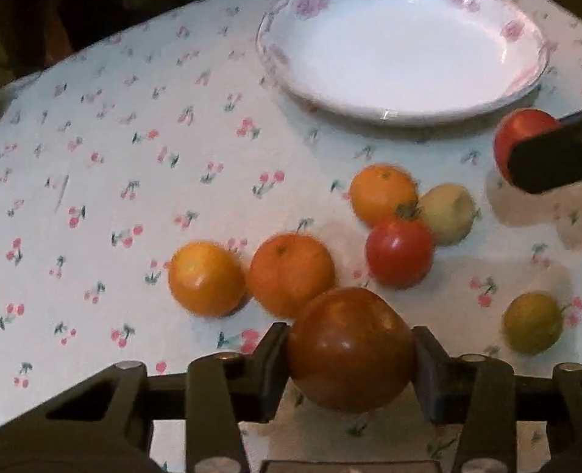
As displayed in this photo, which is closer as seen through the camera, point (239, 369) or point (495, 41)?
point (239, 369)

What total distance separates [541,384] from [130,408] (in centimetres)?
8.9

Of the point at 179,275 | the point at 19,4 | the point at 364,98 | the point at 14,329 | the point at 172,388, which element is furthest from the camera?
the point at 19,4

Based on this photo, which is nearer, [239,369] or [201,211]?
[239,369]

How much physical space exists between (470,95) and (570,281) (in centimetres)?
12.8

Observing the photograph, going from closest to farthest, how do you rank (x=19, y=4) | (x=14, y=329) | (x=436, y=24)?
(x=14, y=329) → (x=436, y=24) → (x=19, y=4)

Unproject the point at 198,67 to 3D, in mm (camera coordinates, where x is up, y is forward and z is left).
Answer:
(120, 306, 69)

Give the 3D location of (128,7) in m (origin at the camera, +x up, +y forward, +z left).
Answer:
(0.239, 0.417, 0.179)

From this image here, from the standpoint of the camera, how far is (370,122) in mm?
249

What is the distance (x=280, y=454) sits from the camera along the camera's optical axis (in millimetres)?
156

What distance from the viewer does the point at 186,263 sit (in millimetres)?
177

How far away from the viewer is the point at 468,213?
0.19m

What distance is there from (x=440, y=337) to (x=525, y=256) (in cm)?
5.8

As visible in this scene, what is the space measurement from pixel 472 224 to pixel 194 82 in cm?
20.6

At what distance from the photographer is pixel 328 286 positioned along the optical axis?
179mm

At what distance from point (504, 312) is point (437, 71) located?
0.531ft

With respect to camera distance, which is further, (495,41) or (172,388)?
(495,41)

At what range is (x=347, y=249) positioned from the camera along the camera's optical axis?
0.21 m

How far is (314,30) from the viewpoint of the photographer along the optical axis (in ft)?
0.96

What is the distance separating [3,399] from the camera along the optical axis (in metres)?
0.18

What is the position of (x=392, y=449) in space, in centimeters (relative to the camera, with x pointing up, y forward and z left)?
(-7.9, 15.2, -3.6)

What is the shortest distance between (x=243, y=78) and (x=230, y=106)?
30mm

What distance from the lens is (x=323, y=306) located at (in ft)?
0.45
